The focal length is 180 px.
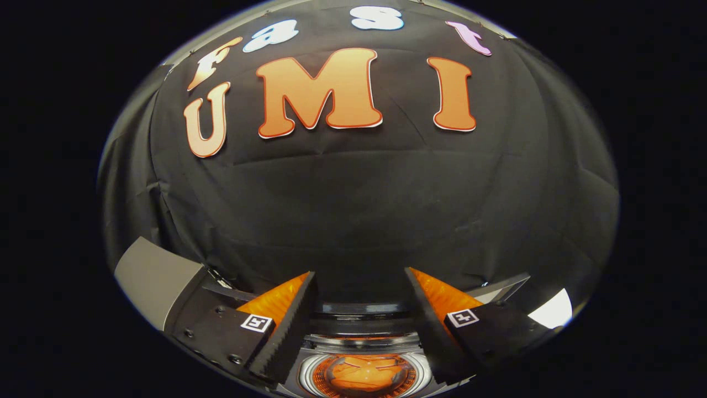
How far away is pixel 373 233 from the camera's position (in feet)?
2.118

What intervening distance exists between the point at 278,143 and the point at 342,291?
2.727 ft

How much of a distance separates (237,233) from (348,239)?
504 mm

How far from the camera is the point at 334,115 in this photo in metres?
0.452

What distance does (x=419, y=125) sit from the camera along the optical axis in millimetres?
466

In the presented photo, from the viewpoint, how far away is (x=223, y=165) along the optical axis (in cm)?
50.7

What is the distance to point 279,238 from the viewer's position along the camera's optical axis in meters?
0.657

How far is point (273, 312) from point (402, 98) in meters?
0.580

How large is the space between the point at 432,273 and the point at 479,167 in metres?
0.620

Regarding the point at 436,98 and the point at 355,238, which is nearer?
the point at 436,98

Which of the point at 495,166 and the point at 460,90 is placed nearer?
the point at 460,90

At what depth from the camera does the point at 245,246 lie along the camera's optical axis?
2.253ft

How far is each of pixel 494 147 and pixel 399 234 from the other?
54.2cm

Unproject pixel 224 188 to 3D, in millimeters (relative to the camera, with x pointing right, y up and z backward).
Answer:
(-531, 63, -553)

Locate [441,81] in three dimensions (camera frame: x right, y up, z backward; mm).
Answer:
(261, 441, -382)

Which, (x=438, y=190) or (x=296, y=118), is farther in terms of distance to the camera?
(x=438, y=190)

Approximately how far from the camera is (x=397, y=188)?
1.858ft

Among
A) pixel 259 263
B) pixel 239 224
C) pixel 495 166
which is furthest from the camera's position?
pixel 259 263

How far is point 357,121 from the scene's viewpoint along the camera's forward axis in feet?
1.515

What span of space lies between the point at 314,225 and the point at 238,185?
33.8cm

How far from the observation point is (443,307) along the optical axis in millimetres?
80

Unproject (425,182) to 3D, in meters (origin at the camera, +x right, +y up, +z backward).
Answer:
(0.221, 0.076, -0.556)

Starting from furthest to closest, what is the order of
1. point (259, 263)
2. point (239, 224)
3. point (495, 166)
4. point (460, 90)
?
point (259, 263), point (239, 224), point (495, 166), point (460, 90)
